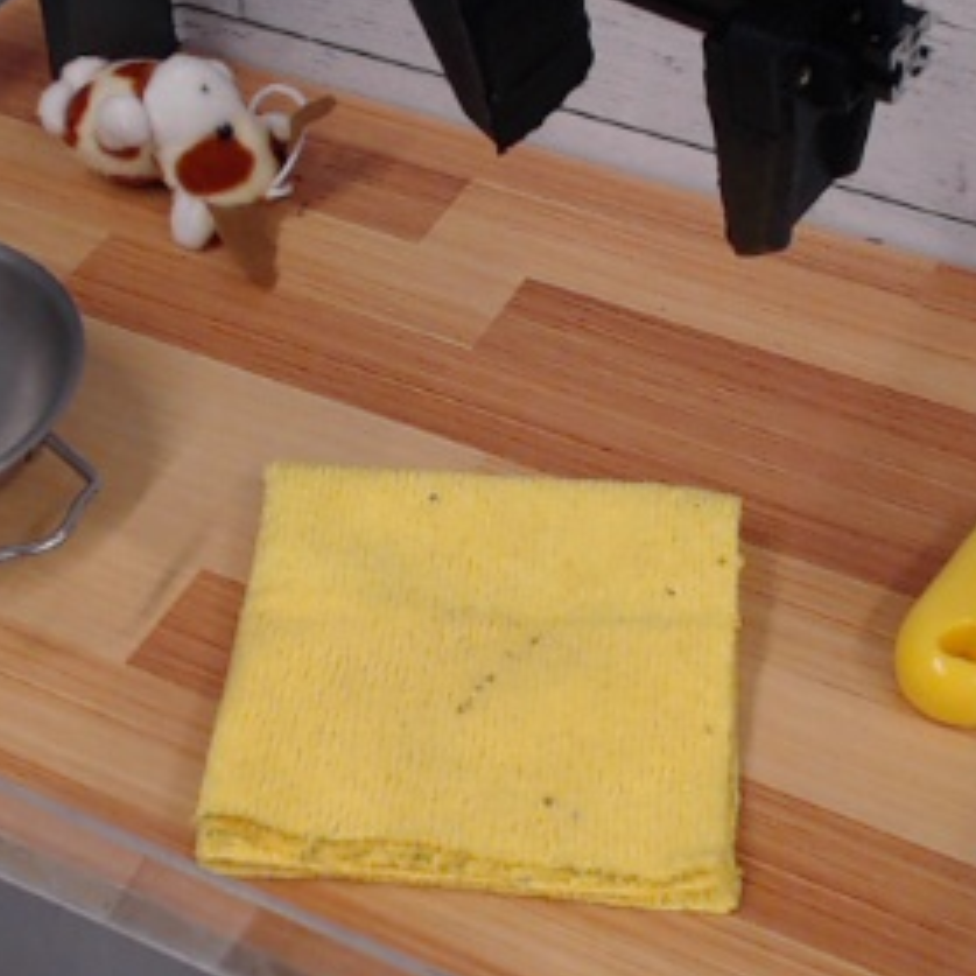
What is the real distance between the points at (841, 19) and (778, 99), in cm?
1.4
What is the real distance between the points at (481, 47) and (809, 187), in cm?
5.9
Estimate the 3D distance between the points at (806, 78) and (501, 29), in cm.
6.8
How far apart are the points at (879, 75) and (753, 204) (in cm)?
3.5
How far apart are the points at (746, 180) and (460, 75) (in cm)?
6.1
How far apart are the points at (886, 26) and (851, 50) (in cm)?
0.6
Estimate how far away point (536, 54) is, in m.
0.366
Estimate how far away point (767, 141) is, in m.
0.314
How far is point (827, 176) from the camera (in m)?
0.346
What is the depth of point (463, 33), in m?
0.350
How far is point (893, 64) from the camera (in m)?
0.302
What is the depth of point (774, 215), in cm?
32.9
